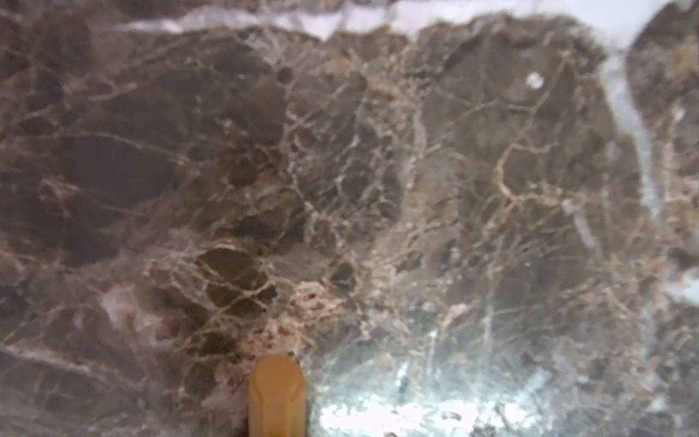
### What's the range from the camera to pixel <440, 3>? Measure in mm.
Close to 85 millimeters.

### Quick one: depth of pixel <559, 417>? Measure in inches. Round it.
About 4 inches from the camera.

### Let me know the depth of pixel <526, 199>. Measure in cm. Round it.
10 centimeters.

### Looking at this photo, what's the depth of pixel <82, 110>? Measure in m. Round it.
Looks like 0.07 meters.

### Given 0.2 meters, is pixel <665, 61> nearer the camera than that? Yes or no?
yes

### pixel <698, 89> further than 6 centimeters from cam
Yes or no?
yes

